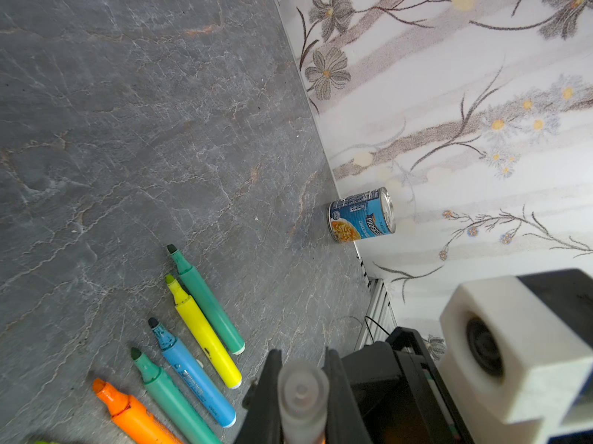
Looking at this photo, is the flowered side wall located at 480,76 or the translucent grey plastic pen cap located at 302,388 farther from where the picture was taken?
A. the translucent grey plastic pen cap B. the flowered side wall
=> B.
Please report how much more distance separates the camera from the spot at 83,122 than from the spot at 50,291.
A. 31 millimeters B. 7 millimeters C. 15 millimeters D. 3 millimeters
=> A.
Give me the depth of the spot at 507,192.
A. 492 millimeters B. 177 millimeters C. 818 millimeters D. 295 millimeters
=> A.
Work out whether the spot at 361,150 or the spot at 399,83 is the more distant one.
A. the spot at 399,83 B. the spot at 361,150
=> B.
